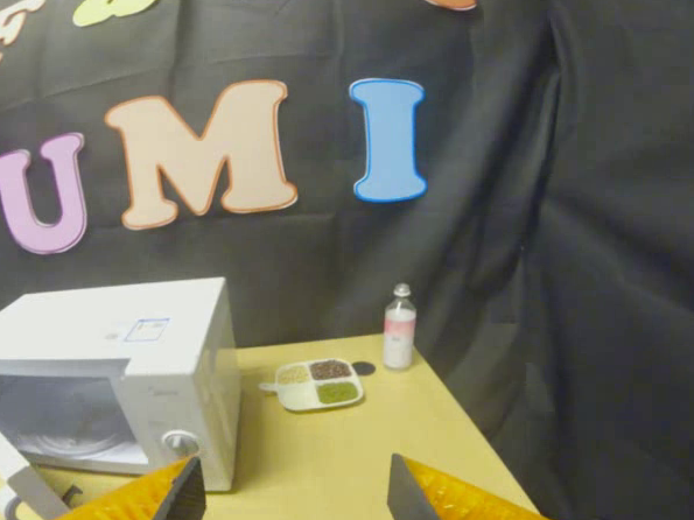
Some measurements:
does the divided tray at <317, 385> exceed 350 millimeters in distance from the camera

yes

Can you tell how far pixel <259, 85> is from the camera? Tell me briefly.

It's roughly 676 millimeters from the lens.

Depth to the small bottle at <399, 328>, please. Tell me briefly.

699 millimeters, roughly.

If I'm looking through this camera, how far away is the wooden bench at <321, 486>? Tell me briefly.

It's roughly 428 millimeters from the lens.

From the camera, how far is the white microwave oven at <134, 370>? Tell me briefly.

I'd estimate 329 millimeters.

